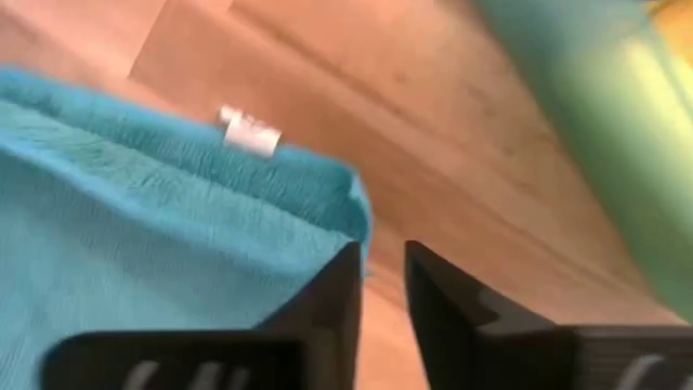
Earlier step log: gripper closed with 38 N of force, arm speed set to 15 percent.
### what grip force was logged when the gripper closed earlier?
The logged grip force was 38 N.

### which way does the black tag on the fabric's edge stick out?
The tag on the fabric's edge is white, not black, and it sticks out toward the top of the picture.

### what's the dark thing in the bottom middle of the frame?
It looks like the black fingers of the gripper.

### Are my fingertips within 4 centimeters of the small white label located at [249, 132]? True or false?
false

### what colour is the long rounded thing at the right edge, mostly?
Mostly green

